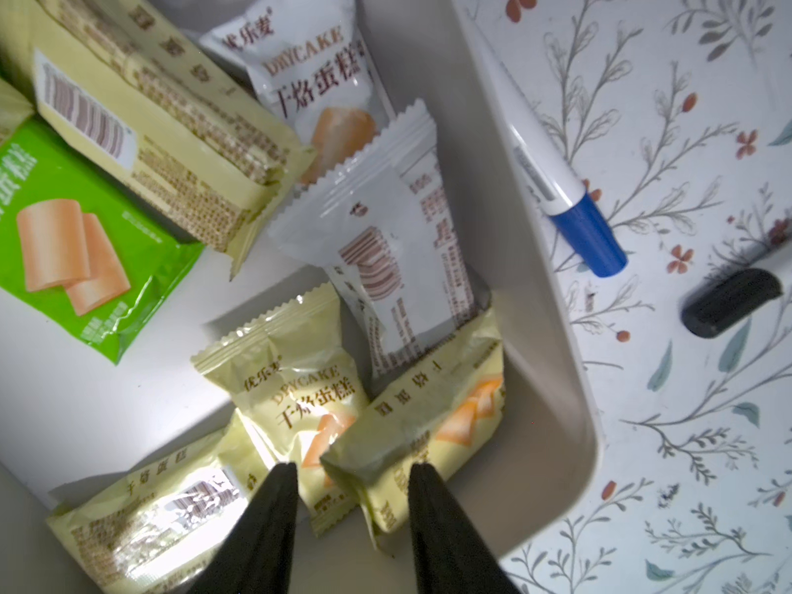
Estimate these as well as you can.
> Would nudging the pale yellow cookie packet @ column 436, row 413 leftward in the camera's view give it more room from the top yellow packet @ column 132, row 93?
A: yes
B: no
B
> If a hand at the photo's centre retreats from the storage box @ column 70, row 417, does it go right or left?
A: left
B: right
B
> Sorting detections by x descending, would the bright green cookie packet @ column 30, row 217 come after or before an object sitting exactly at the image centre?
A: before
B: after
B
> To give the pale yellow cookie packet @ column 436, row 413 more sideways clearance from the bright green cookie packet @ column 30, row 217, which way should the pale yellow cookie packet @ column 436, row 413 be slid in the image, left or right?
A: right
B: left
A
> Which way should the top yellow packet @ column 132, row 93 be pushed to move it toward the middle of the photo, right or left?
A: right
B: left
A
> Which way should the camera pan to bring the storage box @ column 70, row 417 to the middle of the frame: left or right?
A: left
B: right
A
